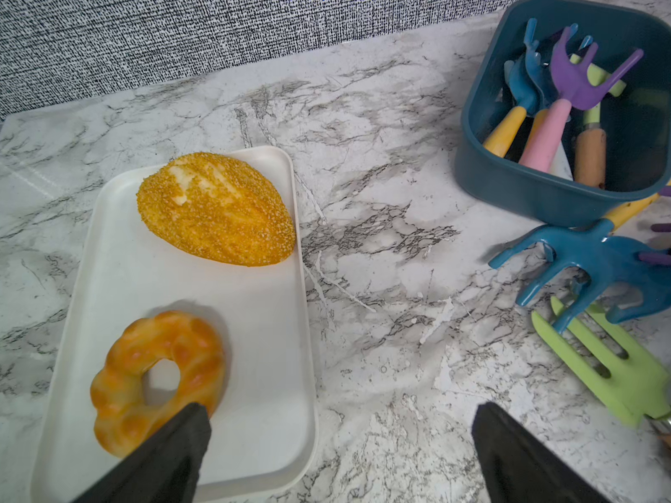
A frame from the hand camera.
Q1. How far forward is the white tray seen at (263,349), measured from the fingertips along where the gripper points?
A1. approx. 11.9 cm

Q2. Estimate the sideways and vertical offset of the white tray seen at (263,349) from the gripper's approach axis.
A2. left by 6.1 cm; down by 8.8 cm

